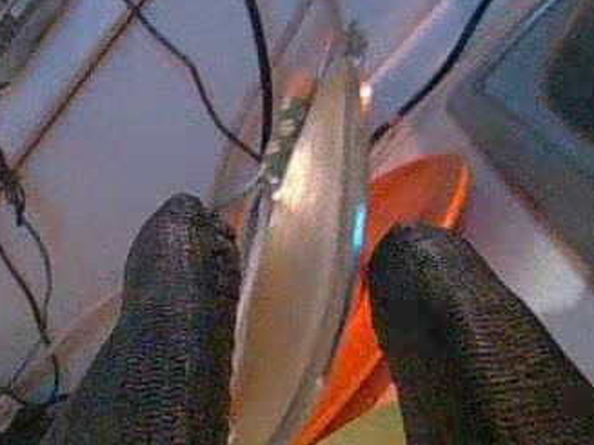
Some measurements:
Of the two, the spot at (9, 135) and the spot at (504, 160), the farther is the spot at (9, 135).
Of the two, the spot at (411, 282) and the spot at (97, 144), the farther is the spot at (97, 144).
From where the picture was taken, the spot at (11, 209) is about 56 cm away.
